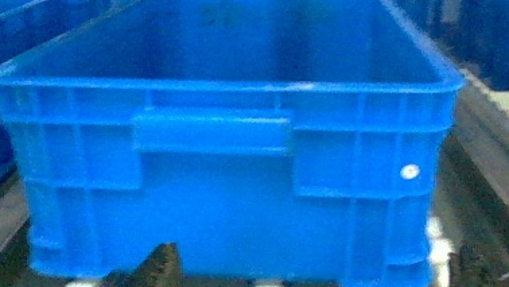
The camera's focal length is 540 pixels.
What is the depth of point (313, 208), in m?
0.373
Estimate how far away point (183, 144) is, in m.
0.344
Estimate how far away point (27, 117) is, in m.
0.361
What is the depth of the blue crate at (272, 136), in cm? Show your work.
Physical size ≈ 29.3 cm
Edges: (3, 123), (439, 145)
Size in pixels = √((439 - 3)² + (145 - 123)²) = 437 px
Distance = focal length · physical size / size in pixels = 540 · 29.3 / 437 = 36.2 cm
